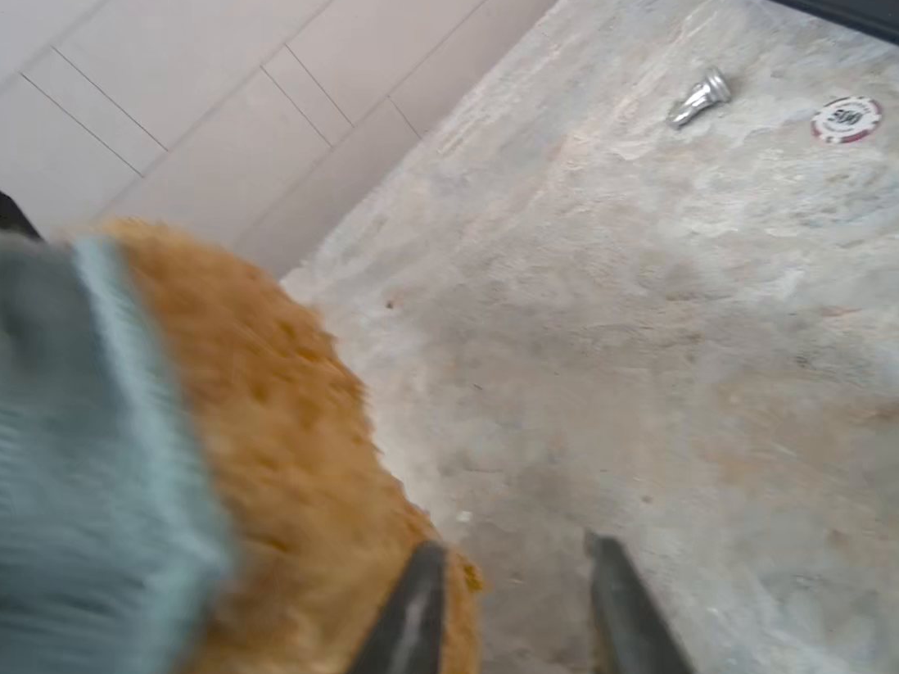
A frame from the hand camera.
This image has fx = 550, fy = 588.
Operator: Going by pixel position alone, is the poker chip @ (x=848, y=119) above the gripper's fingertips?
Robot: Yes.
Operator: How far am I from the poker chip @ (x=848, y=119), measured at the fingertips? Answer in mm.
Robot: Around 390 millimeters.
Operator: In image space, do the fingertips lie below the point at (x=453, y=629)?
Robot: No.
